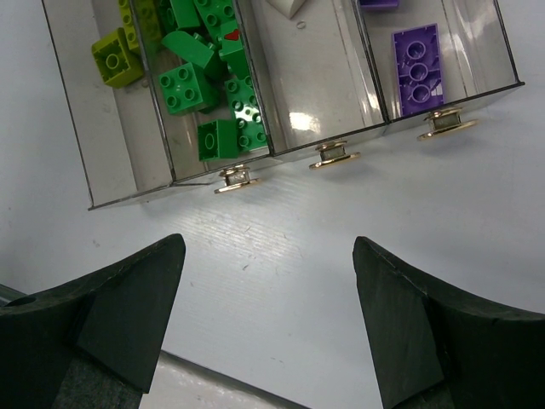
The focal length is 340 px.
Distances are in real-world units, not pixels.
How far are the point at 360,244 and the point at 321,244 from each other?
15.8 centimetres

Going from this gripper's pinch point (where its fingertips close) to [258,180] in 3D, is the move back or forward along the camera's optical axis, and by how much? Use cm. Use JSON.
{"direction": "forward", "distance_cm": 11.6}

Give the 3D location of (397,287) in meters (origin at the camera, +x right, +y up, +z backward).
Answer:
(0.033, -0.024, -0.093)

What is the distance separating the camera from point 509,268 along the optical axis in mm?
260

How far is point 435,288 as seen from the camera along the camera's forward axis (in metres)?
0.088

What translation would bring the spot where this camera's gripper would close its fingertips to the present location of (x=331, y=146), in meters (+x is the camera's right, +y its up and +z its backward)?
(0.044, 0.059, -0.097)

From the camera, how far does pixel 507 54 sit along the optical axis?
199 mm

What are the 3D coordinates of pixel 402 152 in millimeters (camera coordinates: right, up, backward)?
(101, 41, -273)

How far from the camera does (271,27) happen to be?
29.0 cm

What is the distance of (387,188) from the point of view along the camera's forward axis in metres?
0.277

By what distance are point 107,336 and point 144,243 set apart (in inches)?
10.39

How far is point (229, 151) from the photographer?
278 millimetres

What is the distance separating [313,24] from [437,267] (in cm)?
22.7

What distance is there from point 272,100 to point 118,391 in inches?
9.30

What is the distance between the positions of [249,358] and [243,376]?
0.065 ft

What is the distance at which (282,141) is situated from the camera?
0.281 m

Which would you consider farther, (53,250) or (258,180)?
(53,250)

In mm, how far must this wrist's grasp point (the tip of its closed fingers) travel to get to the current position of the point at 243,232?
162

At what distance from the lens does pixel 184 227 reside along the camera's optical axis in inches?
12.71

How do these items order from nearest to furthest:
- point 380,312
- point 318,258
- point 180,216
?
point 380,312 → point 318,258 → point 180,216

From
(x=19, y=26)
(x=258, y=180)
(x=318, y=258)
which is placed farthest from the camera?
(x=19, y=26)

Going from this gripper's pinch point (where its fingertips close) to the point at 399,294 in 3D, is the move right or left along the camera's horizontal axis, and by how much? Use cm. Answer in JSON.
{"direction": "right", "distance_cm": 3.8}

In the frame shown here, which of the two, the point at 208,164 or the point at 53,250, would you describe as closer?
the point at 208,164

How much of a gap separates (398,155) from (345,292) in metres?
0.125

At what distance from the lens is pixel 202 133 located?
28.9 centimetres

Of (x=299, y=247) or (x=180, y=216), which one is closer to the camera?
(x=299, y=247)

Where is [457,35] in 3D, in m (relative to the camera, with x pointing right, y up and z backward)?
(0.139, 0.130, -0.257)
